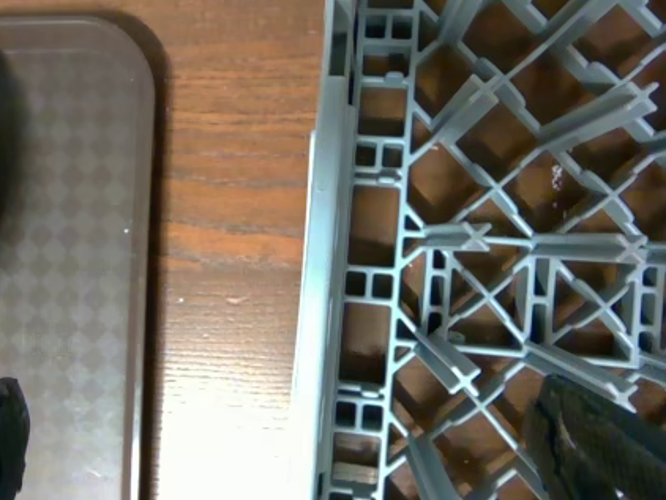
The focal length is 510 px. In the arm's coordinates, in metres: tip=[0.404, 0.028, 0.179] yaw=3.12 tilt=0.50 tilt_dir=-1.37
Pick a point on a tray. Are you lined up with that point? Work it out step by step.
Tray: pixel (71, 190)
Going straight down, the gripper lands at: (299, 348)
Offset right in the image ≈ -0.139 m
Offset up in the image ≈ 0.072 m
Image right, in the arm's axes = (cos(yaw), sin(yaw)) = (cos(3.12), sin(3.12)) = (-1.000, 0.022)
Image up, in the arm's axes = (-sin(yaw), cos(yaw)) = (-0.022, -1.000)
Move = offset right · image right + offset up · image up = -0.139 · (-1.000, 0.022) + 0.072 · (-0.022, -1.000) = (0.137, -0.075) m
Target = tip + move = (0.404, 0.028) + (0.137, -0.075) = (0.541, -0.047) m
Length of the move = √(0.137² + (-0.075)²) = 0.156 m
Lined up (within 0.02 m)? 0.156 ≥ 0.02, so no
